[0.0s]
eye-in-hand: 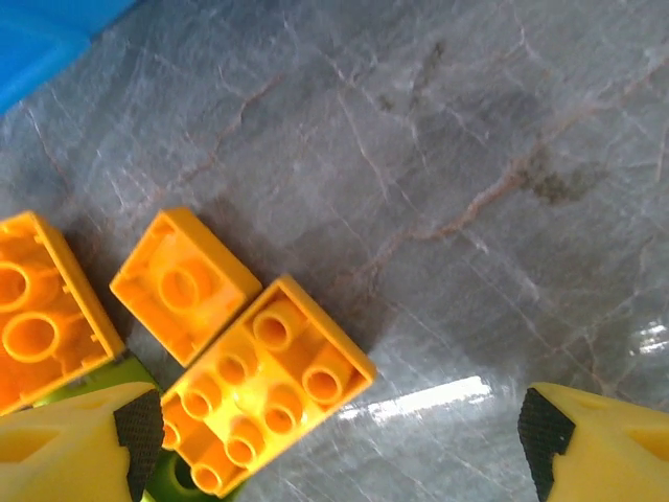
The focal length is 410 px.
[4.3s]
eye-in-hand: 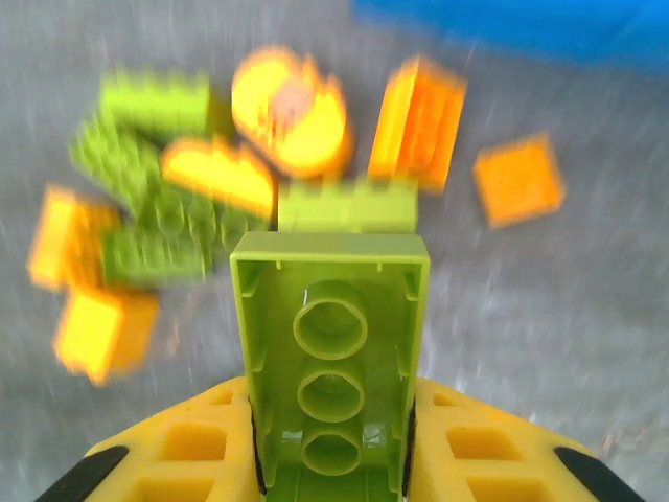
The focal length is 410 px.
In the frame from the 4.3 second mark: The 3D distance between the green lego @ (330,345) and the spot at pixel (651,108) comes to 20.5 centimeters.
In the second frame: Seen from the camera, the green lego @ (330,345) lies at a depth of 7.7 centimeters.
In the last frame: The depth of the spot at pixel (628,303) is 18.8 centimeters.
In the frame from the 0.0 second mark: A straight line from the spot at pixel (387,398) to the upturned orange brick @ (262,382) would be 3.6 centimeters long.
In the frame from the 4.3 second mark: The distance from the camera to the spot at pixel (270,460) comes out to 6.3 centimeters.
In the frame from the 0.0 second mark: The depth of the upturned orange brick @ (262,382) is 9.9 centimeters.
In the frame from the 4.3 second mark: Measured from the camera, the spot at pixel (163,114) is 20.7 centimeters away.
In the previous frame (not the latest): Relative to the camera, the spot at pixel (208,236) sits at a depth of 10.8 centimeters.
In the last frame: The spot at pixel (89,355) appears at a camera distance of 20.7 centimeters.
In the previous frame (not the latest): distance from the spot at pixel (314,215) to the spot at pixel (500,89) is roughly 5.2 centimeters
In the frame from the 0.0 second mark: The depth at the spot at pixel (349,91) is 9.6 centimeters.
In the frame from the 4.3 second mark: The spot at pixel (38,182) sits 25.9 centimeters from the camera.
